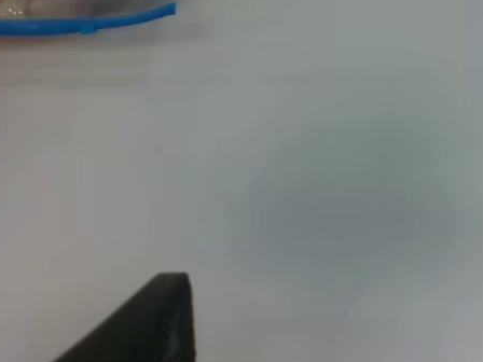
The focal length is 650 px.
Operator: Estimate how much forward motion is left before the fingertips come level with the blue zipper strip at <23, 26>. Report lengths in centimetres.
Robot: Measured along the approach axis, the fingertips are short of the blue zipper strip at <23, 26> by 34.9 cm.
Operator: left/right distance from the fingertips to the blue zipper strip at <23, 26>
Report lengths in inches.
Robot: To be in line with the blue zipper strip at <23, 26>, the fingertips should slide 8.0 in to the left.
